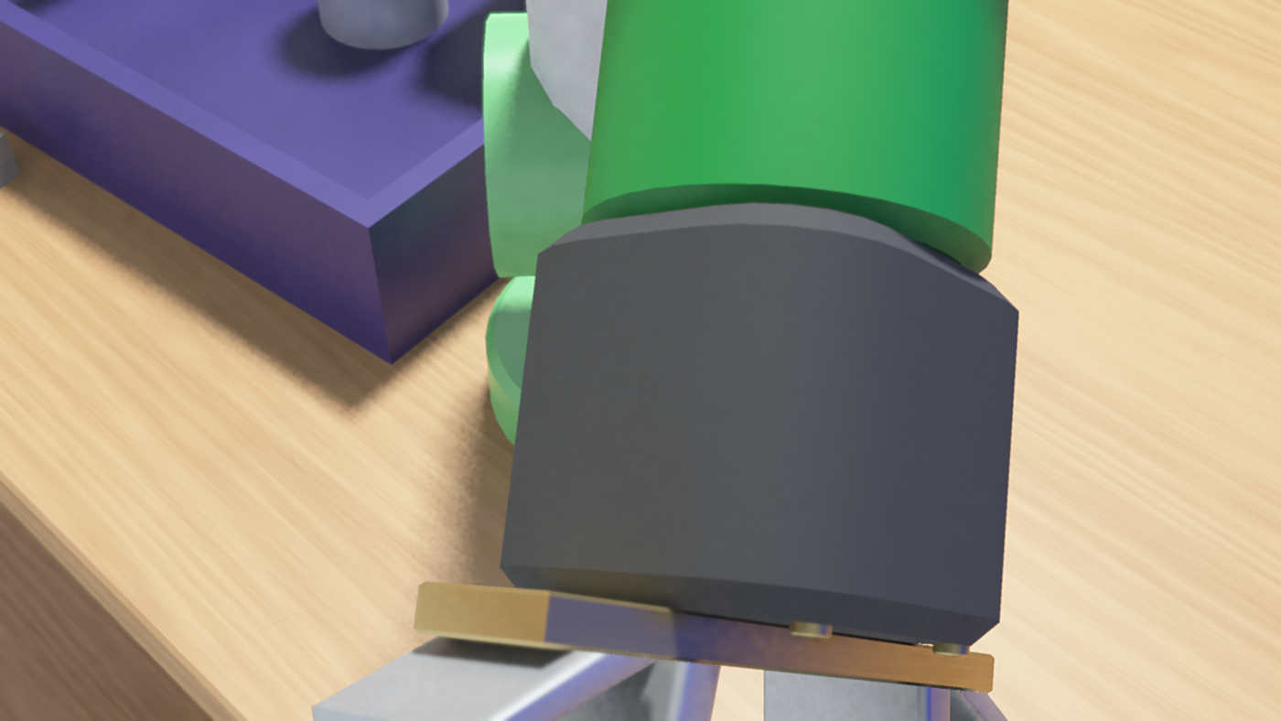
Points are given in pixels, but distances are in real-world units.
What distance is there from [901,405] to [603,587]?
42 mm

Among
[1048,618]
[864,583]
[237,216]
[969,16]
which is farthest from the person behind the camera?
[237,216]

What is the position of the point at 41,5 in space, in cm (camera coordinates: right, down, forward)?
(-31.9, -18.9, 83.5)

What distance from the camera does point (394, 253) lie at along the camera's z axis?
618mm

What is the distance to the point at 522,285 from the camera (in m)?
0.64

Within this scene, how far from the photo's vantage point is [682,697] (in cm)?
17.8

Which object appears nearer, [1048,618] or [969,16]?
[969,16]

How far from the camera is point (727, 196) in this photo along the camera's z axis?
0.645 feet

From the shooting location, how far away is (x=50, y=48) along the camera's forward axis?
0.68 meters

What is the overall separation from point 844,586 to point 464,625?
0.04 meters

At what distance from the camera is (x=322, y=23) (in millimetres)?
818

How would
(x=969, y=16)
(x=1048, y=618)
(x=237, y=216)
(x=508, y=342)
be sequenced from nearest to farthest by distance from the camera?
1. (x=969, y=16)
2. (x=1048, y=618)
3. (x=508, y=342)
4. (x=237, y=216)

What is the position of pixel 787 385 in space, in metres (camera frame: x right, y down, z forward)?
(0.017, 0.003, 0.183)

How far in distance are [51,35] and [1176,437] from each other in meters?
0.51

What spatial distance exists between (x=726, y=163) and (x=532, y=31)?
316 millimetres

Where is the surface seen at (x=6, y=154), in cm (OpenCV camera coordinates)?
(-29.5, -9.6, 73.1)

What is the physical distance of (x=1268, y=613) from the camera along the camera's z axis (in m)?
0.56

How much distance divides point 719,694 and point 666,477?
36.9cm

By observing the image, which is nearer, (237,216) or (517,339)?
(517,339)

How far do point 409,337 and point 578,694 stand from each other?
0.50m

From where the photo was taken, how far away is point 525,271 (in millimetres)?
547

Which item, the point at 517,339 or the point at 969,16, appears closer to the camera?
the point at 969,16

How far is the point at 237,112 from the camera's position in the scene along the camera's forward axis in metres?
0.77
